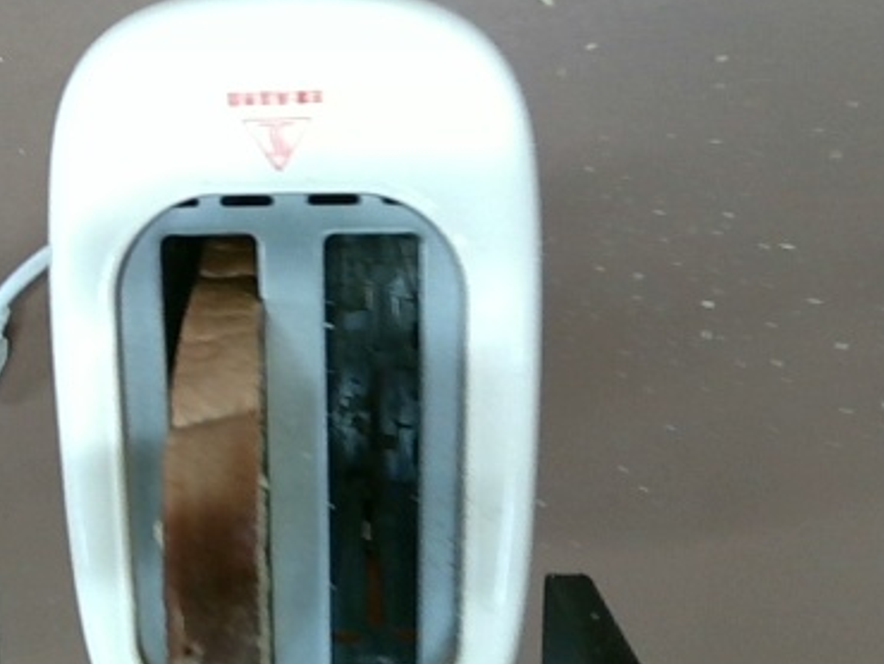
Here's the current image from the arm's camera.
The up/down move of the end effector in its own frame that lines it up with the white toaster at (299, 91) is 9.4 cm up.
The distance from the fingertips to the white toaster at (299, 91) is 11.6 cm.
